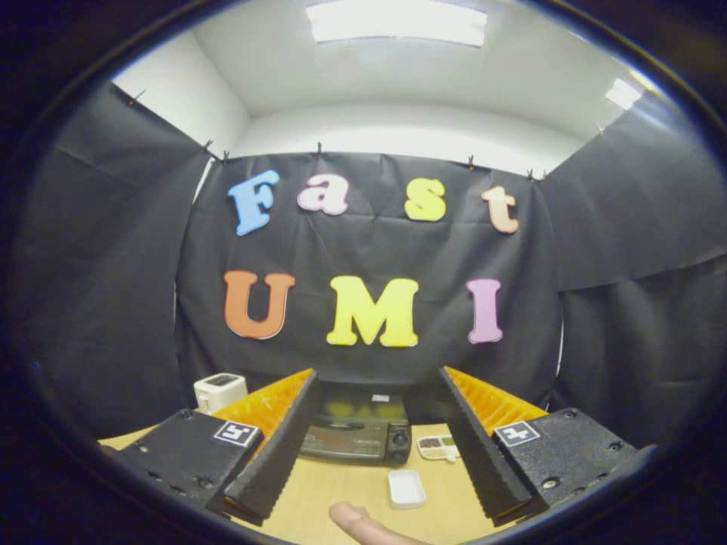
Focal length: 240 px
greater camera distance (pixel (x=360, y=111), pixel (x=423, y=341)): pixel (x=360, y=111)
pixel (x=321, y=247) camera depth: 99.4 cm
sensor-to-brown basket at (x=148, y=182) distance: brown basket not visible
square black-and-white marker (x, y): (x=237, y=433)
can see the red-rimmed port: no
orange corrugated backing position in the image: (x=266, y=401)
